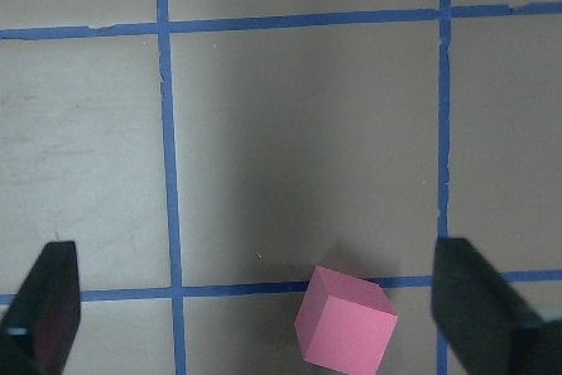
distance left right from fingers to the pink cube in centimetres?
8.7 centimetres to the right
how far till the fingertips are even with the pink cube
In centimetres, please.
approximately 27.8 centimetres
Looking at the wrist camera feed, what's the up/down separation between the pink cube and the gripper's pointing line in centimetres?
20.1 centimetres down
